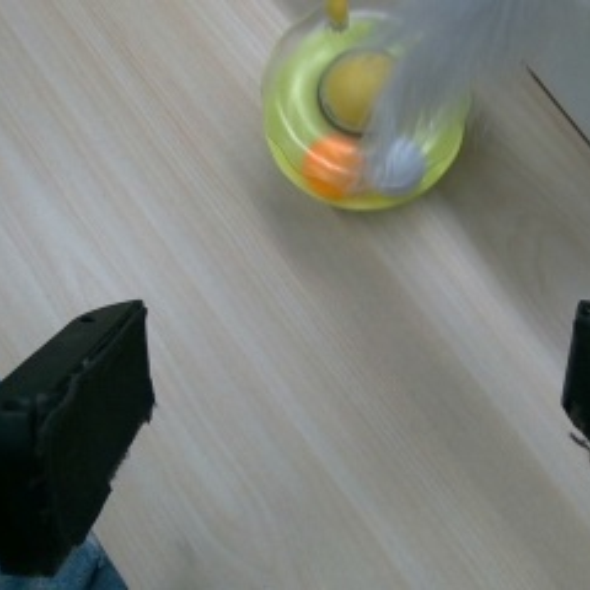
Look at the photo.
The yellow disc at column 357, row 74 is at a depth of 21.0 cm.
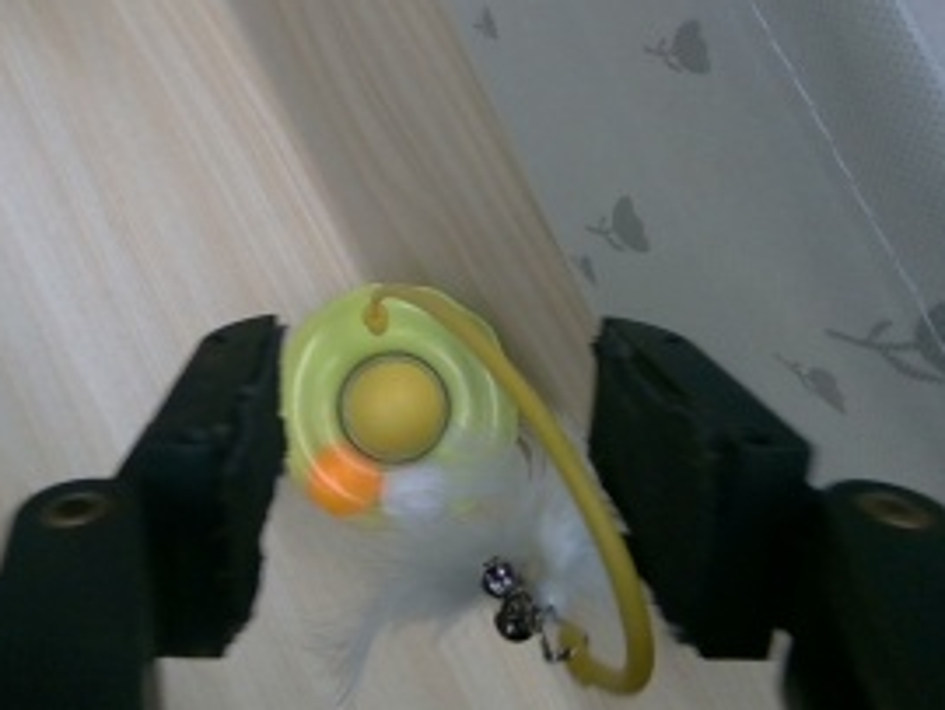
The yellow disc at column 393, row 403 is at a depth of 25.2 cm.
